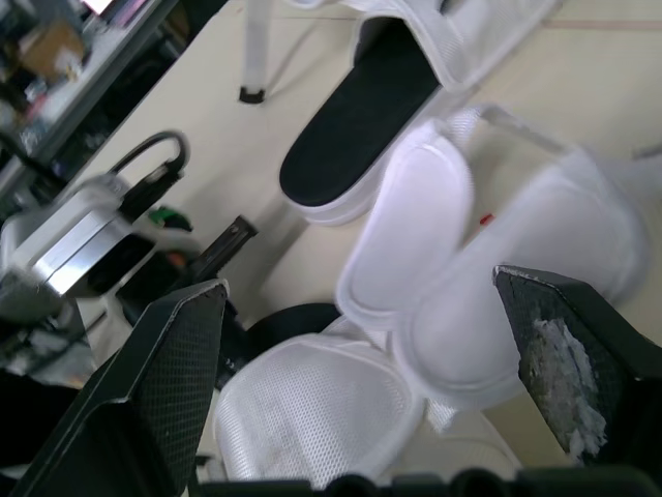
**Question:** What's the distance from my viewpoint to the surface at 180,469?
**Answer:** 7 centimeters

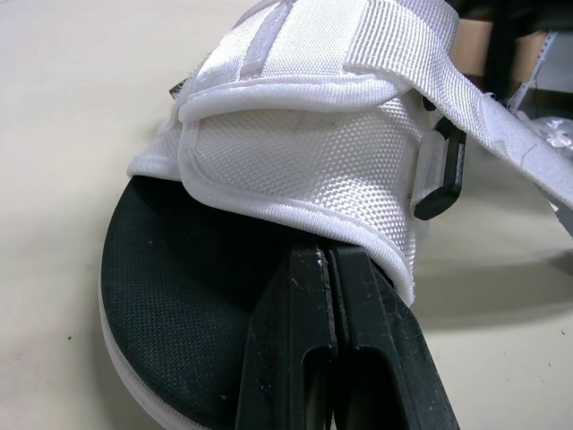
**Question:** What's the distance from my viewpoint to the black-soled white woven sandal at 295,152?
**Answer:** 9 centimeters

